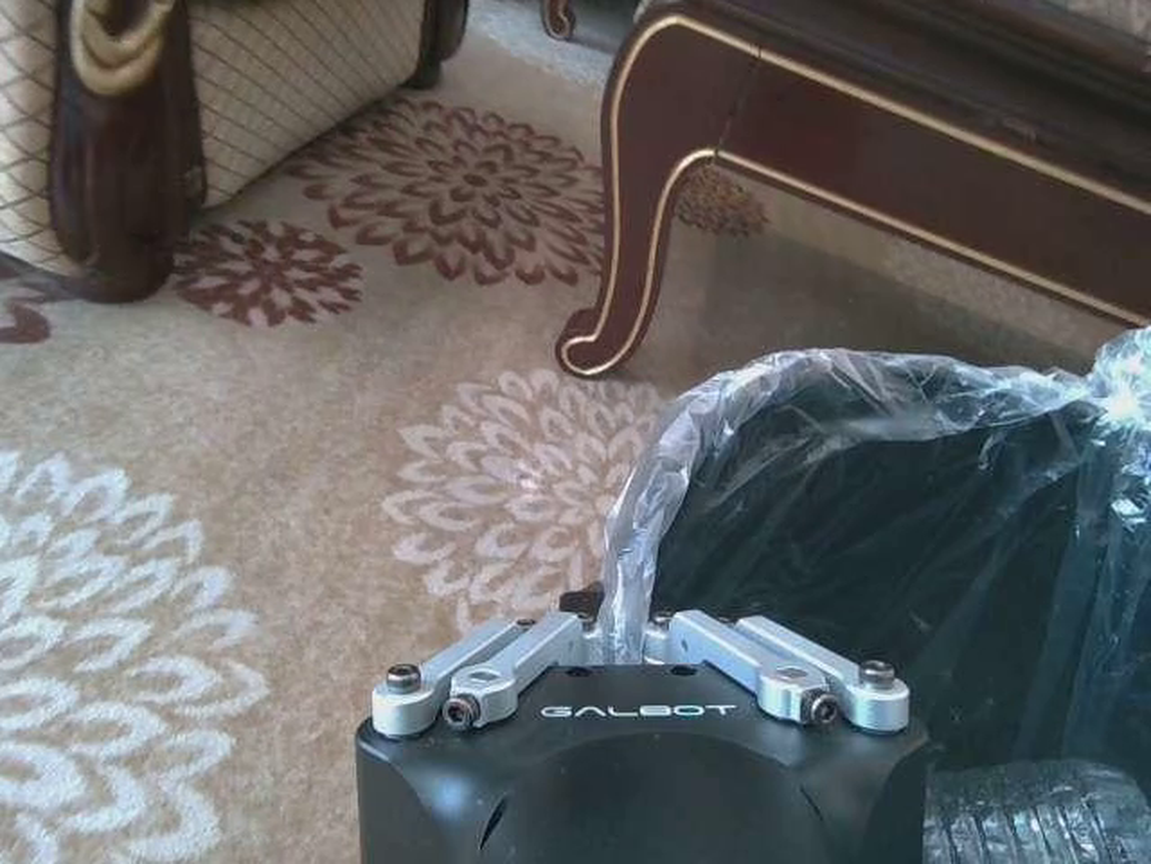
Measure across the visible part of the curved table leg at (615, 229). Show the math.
Real size ≈ 38.3 cm
Edge pixels: (560, 364), (695, 40)
Size in the image = √((695 - 560)² + (364 - 40)²) = 351 px
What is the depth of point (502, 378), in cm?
83.8
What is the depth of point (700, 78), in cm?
63.1
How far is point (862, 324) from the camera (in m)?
1.188
